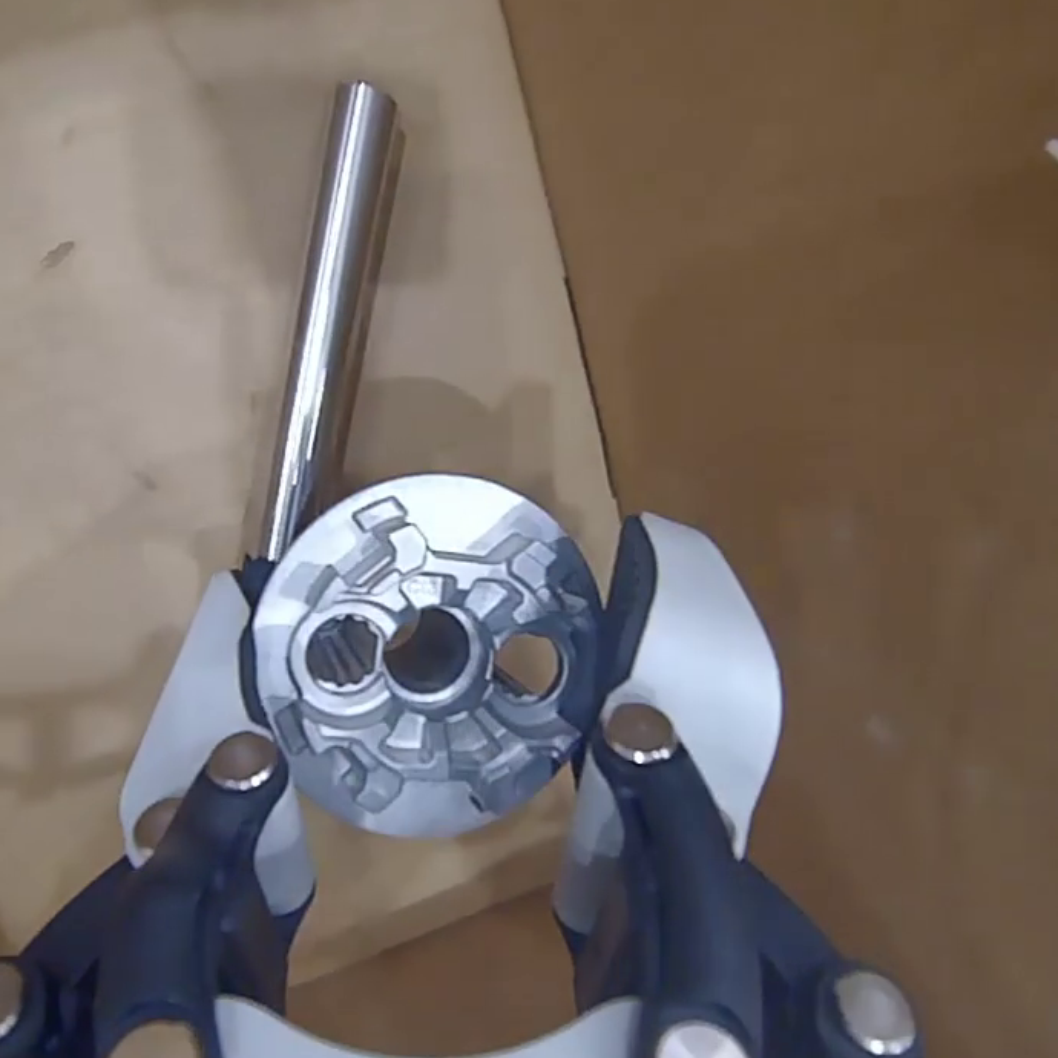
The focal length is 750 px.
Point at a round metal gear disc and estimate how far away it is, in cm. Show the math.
Position in the image: (385, 621)
Edge pixels: (425, 474), (425, 836)
Size in pixels = 836 - 474 = 362 px
Physical size ≈ 5.3 cm
Depth = focal length · physical size / size in pixels = 750 · 5.3 / 362 = 11.0 cm
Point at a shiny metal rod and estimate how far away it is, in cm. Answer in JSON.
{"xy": [365, 137], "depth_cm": 14.8}
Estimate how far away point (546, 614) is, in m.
0.107
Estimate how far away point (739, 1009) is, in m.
0.063
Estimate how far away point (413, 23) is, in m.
0.156
